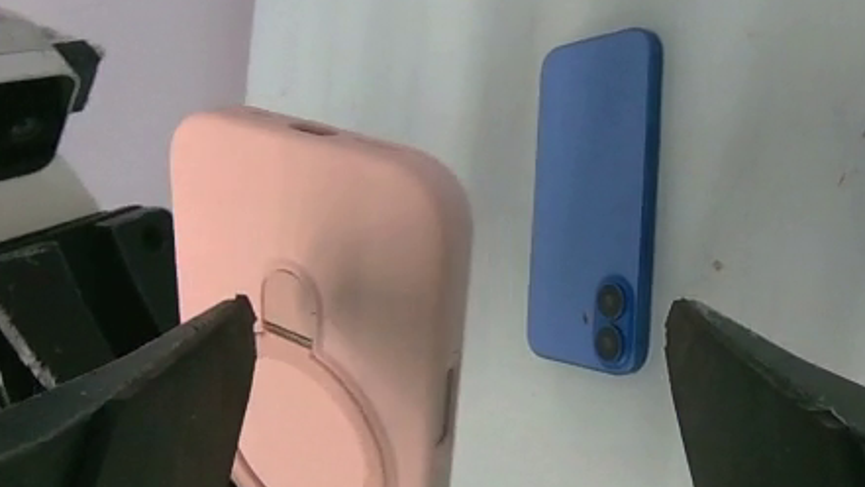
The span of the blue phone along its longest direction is 5.8 inches.
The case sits 6.5 inches from the camera.
